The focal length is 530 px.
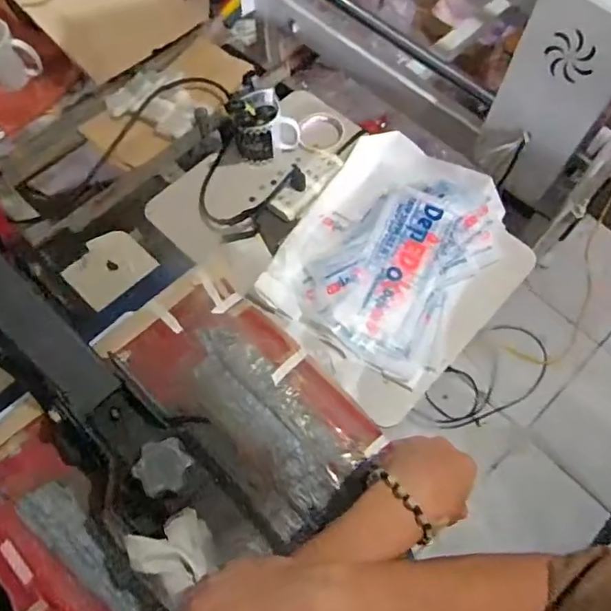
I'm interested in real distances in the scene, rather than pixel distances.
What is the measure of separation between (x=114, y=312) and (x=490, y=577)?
1.816 feet

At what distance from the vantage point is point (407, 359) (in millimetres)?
794

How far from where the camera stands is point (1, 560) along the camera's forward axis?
21.05 inches

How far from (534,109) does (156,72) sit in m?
0.679

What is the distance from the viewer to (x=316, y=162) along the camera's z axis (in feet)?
3.014

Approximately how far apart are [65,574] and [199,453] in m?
0.173

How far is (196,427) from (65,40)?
0.794 m

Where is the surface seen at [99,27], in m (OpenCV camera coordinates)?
(-0.382, -0.515, 0.992)

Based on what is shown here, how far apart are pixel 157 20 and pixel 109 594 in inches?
37.92

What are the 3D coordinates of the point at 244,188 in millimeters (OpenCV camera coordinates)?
(-105, -202, 921)

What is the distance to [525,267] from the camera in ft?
2.967

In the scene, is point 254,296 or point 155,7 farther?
point 155,7

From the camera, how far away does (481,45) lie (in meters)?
1.327

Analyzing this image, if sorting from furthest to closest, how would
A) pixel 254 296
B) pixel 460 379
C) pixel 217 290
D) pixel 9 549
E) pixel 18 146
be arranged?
1. pixel 460 379
2. pixel 18 146
3. pixel 254 296
4. pixel 217 290
5. pixel 9 549

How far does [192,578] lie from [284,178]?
0.622 metres

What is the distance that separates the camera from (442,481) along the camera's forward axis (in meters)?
0.449

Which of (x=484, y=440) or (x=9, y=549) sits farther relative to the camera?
(x=484, y=440)

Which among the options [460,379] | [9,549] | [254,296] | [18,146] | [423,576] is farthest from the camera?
[460,379]

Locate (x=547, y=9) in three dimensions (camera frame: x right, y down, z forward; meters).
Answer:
(0.341, -0.417, 0.753)

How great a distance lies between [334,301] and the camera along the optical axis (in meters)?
0.823

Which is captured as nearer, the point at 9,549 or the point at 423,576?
the point at 423,576

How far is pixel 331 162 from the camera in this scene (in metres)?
0.913

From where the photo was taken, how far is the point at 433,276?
0.846 meters
